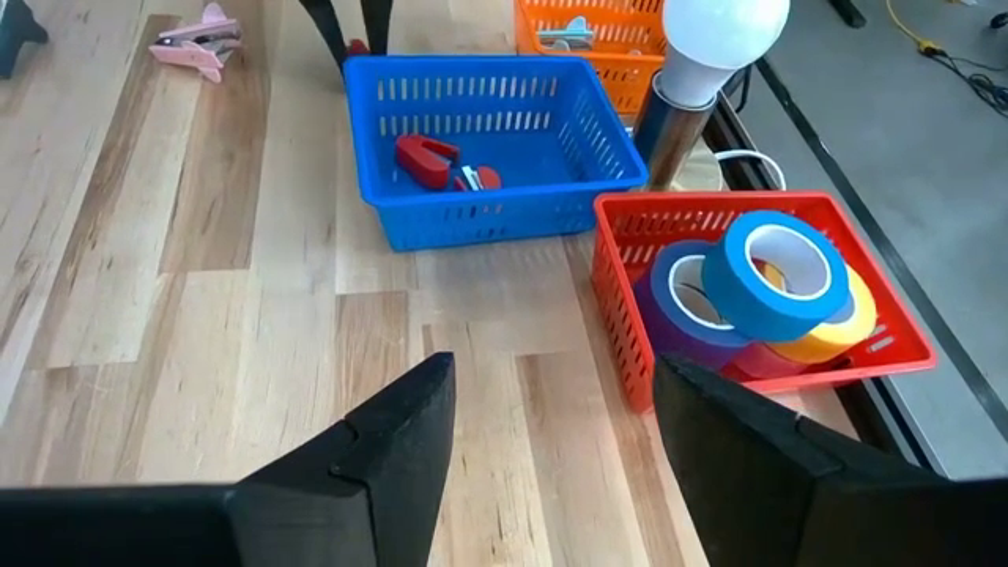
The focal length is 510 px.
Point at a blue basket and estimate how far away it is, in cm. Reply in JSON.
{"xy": [520, 109], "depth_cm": 34.4}
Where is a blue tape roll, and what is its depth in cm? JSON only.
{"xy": [772, 314], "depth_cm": 22.2}
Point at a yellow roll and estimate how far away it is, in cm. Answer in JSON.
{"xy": [848, 328], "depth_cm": 25.2}
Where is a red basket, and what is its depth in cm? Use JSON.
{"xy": [646, 219], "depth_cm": 28.3}
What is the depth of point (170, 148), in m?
0.306
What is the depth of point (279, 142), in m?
0.324
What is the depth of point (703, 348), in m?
0.240
